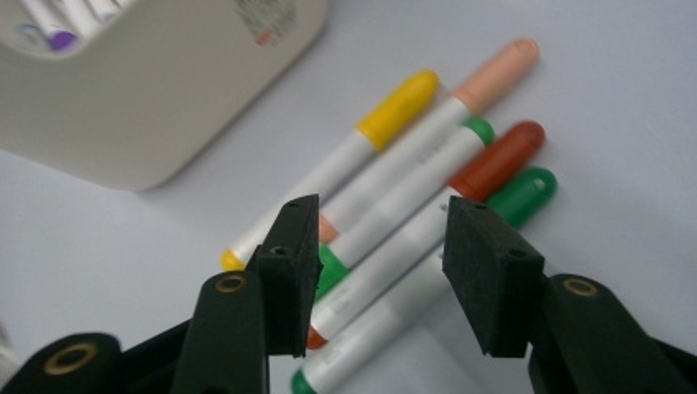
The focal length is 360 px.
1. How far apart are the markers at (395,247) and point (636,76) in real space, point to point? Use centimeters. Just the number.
13.7
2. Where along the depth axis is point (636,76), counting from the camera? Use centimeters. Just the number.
16.2
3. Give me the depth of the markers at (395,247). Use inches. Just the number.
5.9
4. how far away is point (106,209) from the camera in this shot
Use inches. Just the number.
8.1
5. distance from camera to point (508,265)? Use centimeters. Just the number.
6.9
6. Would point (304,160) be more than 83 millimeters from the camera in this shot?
Yes
